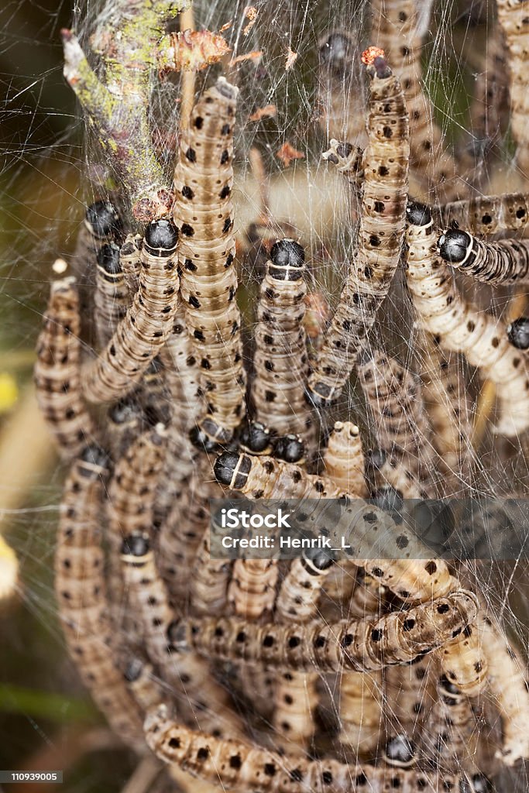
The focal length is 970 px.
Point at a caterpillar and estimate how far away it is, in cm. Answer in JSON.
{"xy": [211, 259], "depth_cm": 5.5}
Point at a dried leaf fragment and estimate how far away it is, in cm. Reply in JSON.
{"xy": [196, 50], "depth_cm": 5.9}
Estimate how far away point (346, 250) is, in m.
0.058
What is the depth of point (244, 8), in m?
0.060
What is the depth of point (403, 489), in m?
0.060
